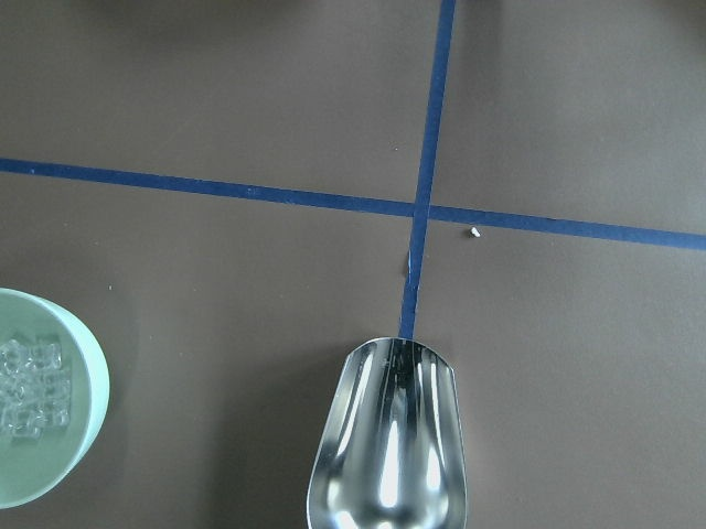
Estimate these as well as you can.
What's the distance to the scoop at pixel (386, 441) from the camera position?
Roughly 0.323 metres.
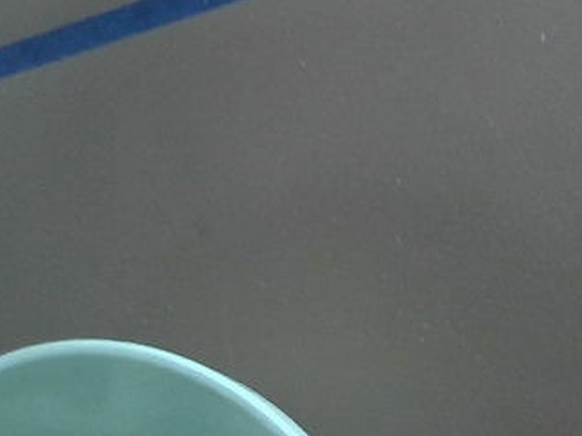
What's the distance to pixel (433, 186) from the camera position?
Roughly 0.223 metres.
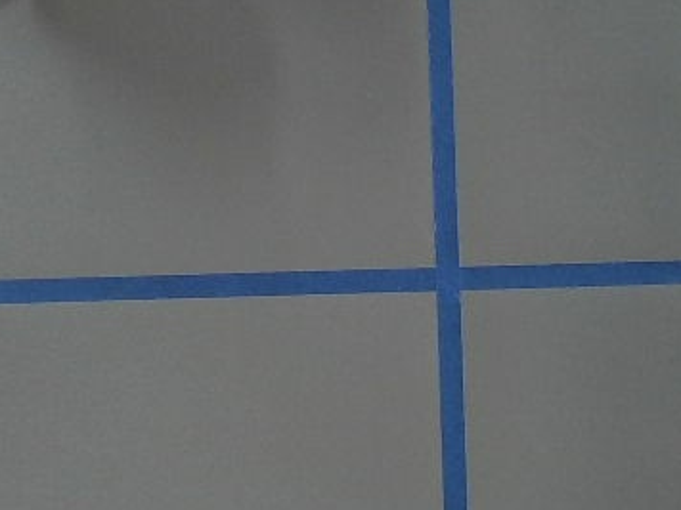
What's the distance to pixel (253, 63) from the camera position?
Roughly 0.386 metres.
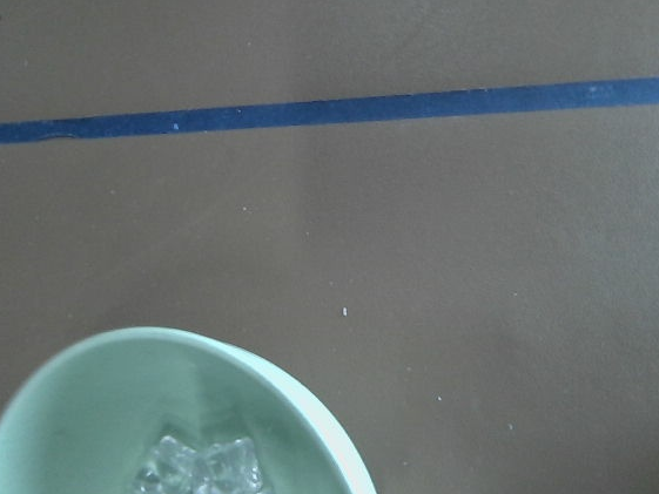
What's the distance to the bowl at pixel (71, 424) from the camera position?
Roughly 0.195 metres.
